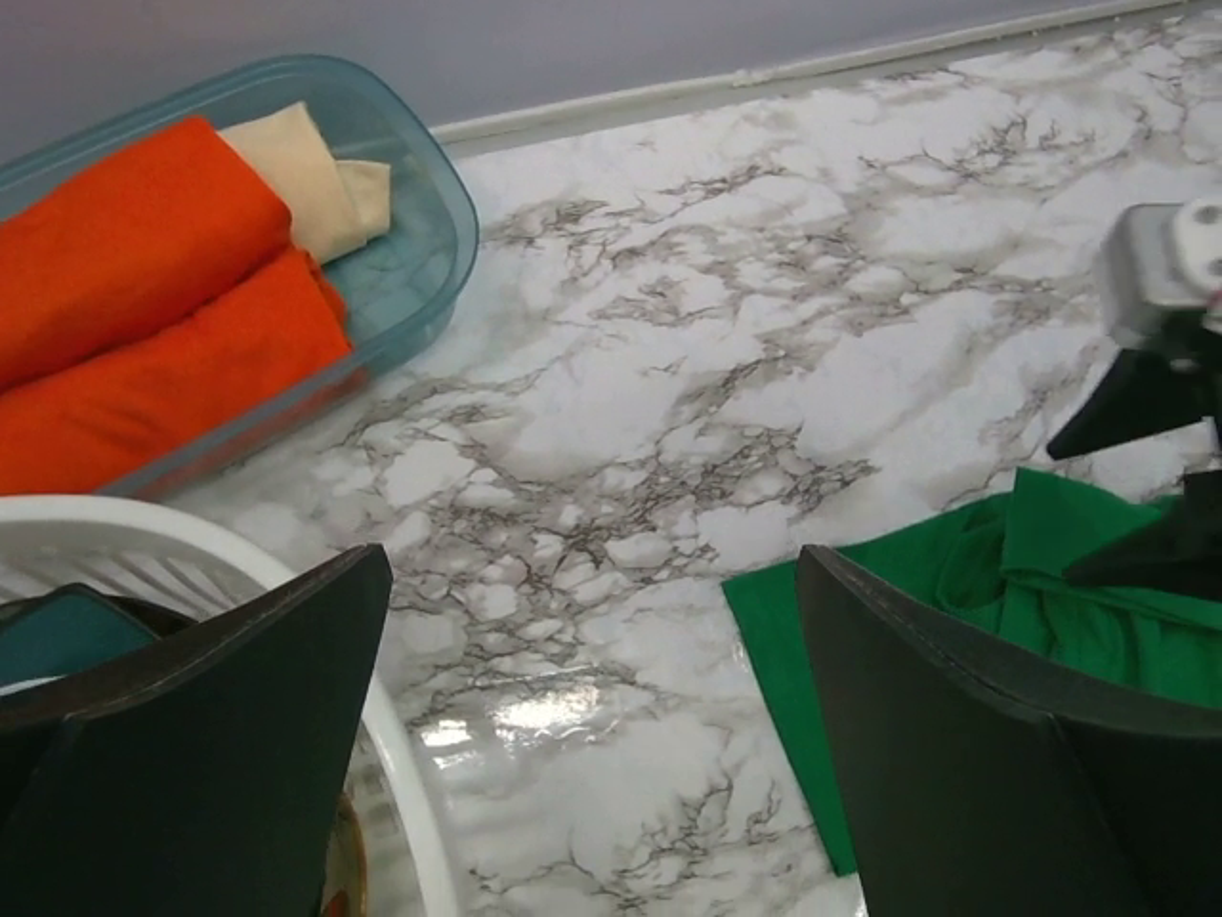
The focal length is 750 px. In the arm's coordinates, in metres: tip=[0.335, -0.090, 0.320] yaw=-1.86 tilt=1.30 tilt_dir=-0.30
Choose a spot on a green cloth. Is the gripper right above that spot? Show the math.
Green cloth: pixel (986, 562)
Where the gripper would land: (588, 718)
Offset right in the image ≈ 0.233 m
Offset up in the image ≈ 0.085 m
Image right, in the arm's axes = (cos(yaw), sin(yaw)) = (cos(-1.86), sin(-1.86)) = (-0.285, -0.958)
Image up, in the arm's axes = (-sin(yaw), cos(yaw)) = (0.958, -0.285)
Move = offset right × image right + offset up × image up = 0.233 × (-0.285, -0.958) + 0.085 × (0.958, -0.285) = (0.015, -0.247) m
Target = tip + move = (0.335, -0.090) + (0.015, -0.247) = (0.350, -0.337) m
Distance to move = √(0.015² + (-0.247)²) = 0.247 m
Lined up (within 0.02 m)? 0.247 ≥ 0.02, so no
